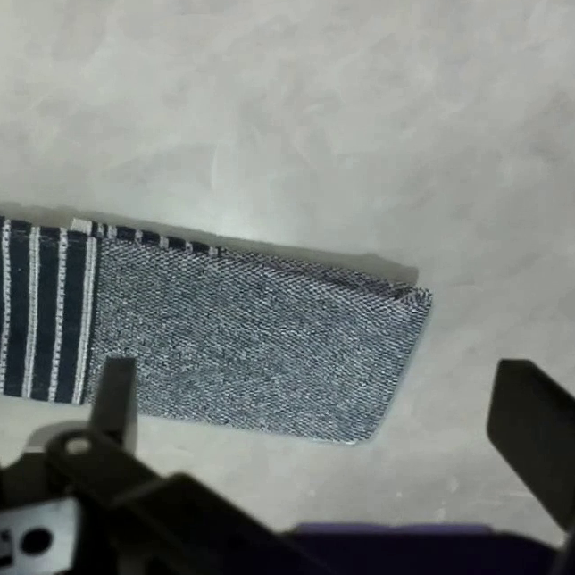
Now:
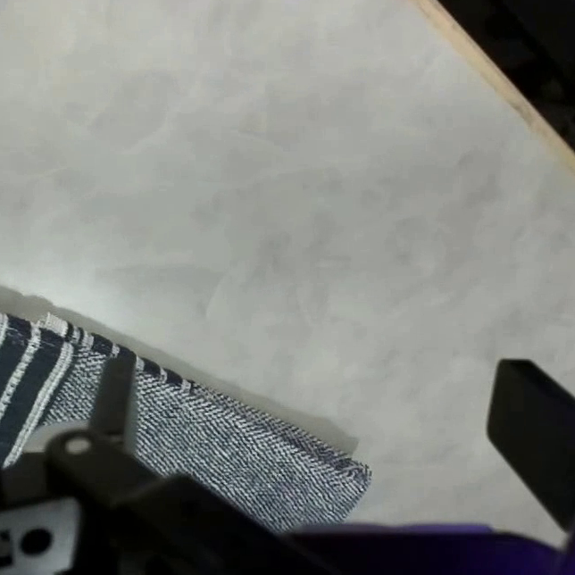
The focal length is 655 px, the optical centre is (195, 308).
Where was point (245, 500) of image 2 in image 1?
[299, 340]
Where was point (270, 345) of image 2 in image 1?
[285, 198]
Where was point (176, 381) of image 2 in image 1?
[202, 249]
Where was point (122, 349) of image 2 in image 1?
[146, 233]
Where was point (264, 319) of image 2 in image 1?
[269, 176]
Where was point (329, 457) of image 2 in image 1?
[383, 289]
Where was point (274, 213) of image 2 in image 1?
[239, 78]
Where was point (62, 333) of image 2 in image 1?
[87, 231]
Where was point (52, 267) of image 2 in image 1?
[65, 180]
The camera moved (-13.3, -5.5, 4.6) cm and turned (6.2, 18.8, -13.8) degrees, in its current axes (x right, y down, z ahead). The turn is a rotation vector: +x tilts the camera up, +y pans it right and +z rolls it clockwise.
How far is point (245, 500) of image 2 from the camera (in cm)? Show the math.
Match in image 1: (299, 340)
Lens distortion: small
With the camera's turn undone = (299, 340) rotated by (-6.2, -18.8, 13.8) degrees = (64, 410)
Disparity in x = 64 - 245 = -181 px
Pixels from centre = 64 - 195 = -131 px
Depth = (focal length * move right - pixels from centre * move ahead) / disparity = (655 * (-13.3) - (-131) * 4.6) / (-181) = (-8711.5 - (-602.6)) / (-181) = -8108.9 / (-181) = 44.8 cm
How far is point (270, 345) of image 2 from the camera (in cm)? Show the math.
Match in image 1: (285, 198)
Lens distortion: small
With the camera's turn undone = (285, 198) rotated by (-6.2, -18.8, 13.8) degrees = (85, 268)
Disparity in x = 85 - 270 = -185 px
Pixels from centre = 85 - 195 = -110 px
Depth = (focal length * move right - pixels from centre * move ahead) / disparity = (655 * (-13.3) - (-110) * 4.6) / (-185) = (-8711.5 - (-506)) / (-185) = -8205.5 / (-185) = 44.4 cm
